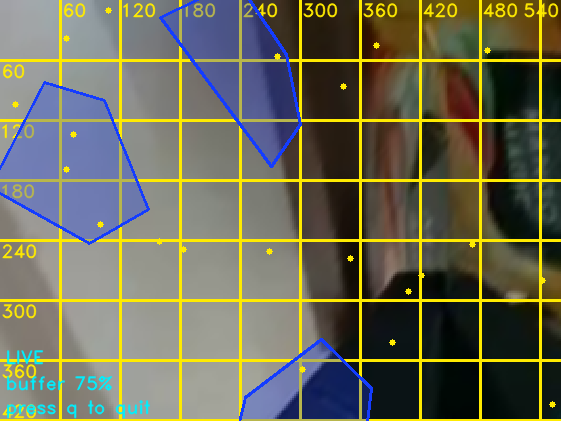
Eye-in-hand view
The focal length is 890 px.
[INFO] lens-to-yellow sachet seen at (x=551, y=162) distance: 0.159 meters
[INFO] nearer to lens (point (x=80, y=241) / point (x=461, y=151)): Point (x=461, y=151)
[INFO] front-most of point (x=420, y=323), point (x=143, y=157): Point (x=420, y=323)
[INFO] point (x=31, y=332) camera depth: 0.255 meters
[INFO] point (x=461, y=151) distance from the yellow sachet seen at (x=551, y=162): 0.027 meters
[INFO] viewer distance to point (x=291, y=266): 0.245 meters
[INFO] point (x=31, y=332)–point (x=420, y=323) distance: 0.186 meters
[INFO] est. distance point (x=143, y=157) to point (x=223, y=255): 0.034 meters
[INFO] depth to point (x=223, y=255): 0.245 meters
